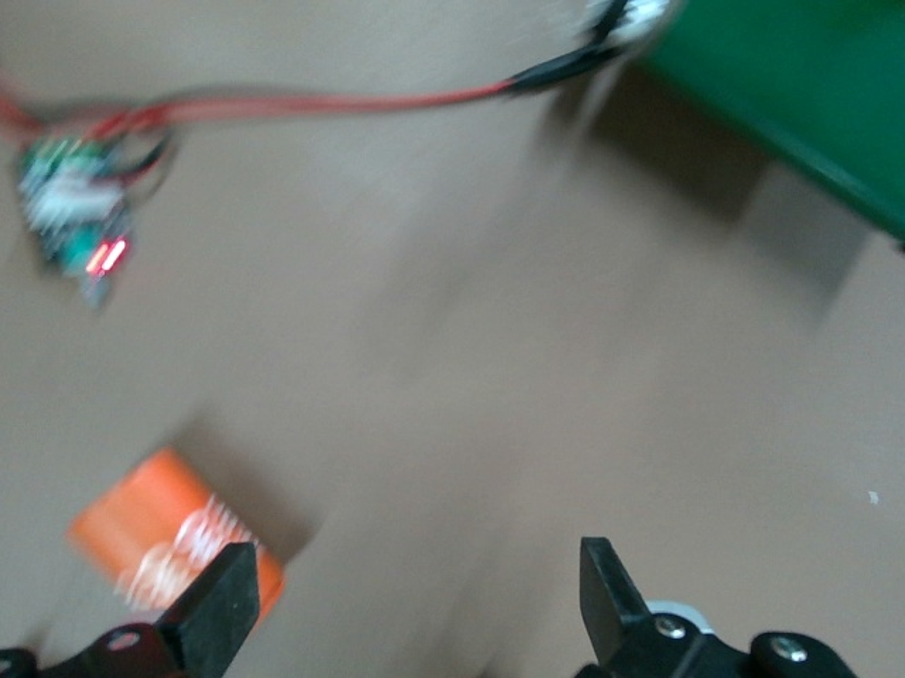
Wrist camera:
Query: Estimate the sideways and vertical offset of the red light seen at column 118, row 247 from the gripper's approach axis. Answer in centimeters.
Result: 13.9 cm left; 9.8 cm up
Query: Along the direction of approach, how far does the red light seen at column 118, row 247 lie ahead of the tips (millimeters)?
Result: 84 mm
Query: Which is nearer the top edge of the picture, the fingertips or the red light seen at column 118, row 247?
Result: the red light seen at column 118, row 247
